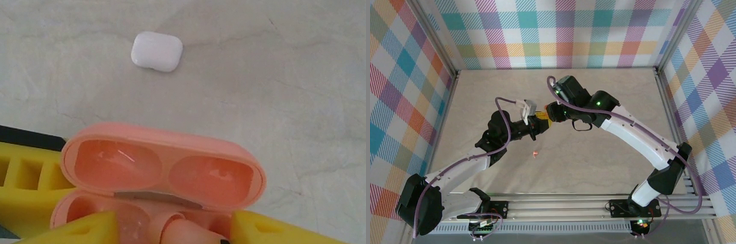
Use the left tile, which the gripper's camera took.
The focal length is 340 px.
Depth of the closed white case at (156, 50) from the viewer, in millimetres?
Roughly 398 millimetres
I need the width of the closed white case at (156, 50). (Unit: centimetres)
Roughly 6.0 centimetres
